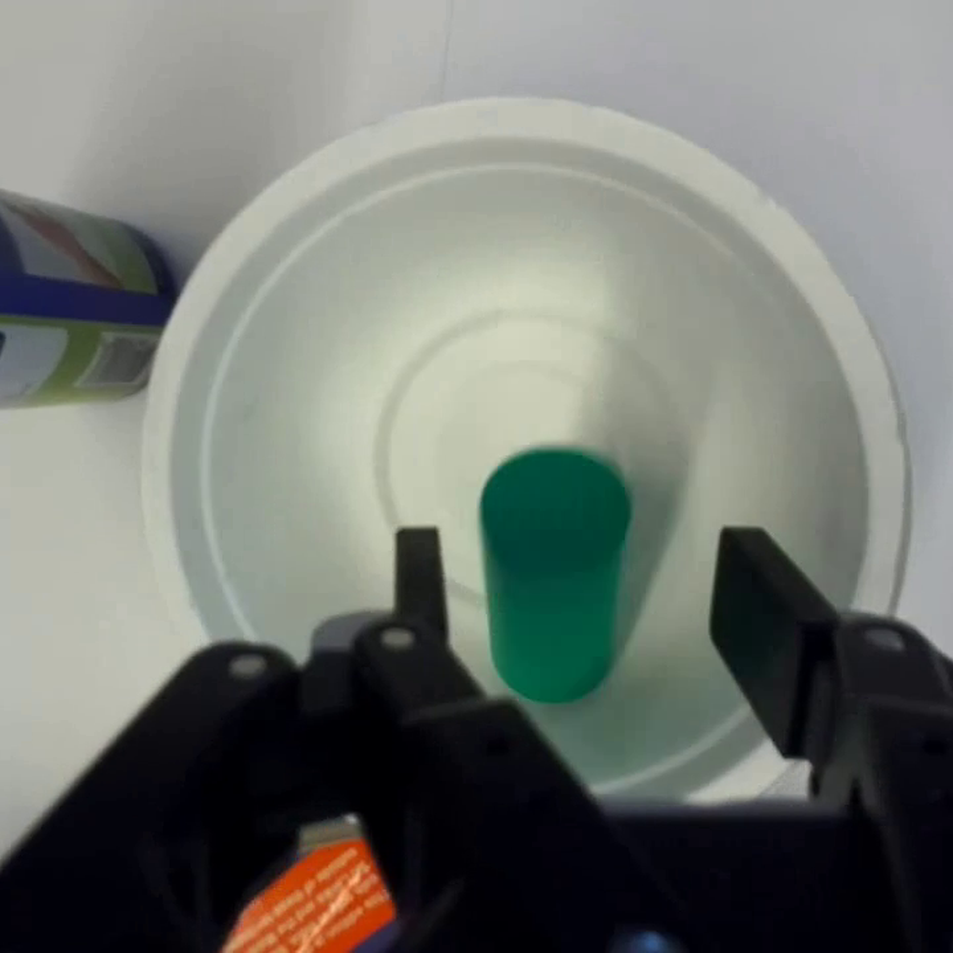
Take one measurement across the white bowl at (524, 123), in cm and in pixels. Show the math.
True size ~ 15.6 cm
Edges: (180, 297), (906, 560)
Apparent size = sqrt((906 - 180)**2 + (560 - 297)**2) = 772 px
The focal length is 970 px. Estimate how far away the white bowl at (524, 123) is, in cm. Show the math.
Distance from the camera = focal length * true size / apparent size = 970 * 15.6 / 772 = 19.6 cm
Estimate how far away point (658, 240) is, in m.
0.209
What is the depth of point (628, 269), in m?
0.220
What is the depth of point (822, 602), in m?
0.136
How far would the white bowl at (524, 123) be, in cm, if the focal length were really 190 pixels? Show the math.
Distance from the camera = focal length * true size / apparent size = 190 * 15.6 / 772 = 3.8 cm
